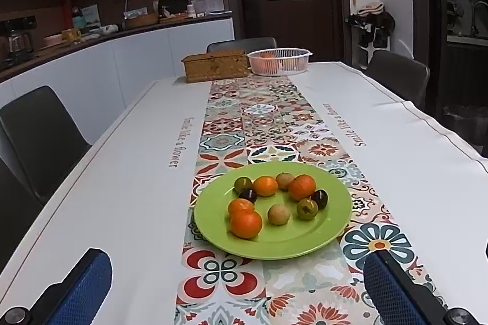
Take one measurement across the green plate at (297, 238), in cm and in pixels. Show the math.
True size ~ 21.5 cm
Edges: (194, 210), (351, 210)
Size in the image = 351 - 194 = 157 px
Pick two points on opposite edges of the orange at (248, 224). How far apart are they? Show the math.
True size ~ 3.9 cm
Edges: (230, 224), (262, 224)
Size in the image = 262 - 230 = 32 px
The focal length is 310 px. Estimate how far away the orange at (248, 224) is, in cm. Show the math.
Distance = focal length * true size / size in the image = 310 * 3.9 / 32 = 37.8 cm
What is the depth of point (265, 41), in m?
1.469
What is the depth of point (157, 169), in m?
0.592
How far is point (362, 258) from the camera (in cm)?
33.6
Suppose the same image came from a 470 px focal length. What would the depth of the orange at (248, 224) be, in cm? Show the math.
Distance = focal length * true size / size in the image = 470 * 3.9 / 32 = 57.3 cm
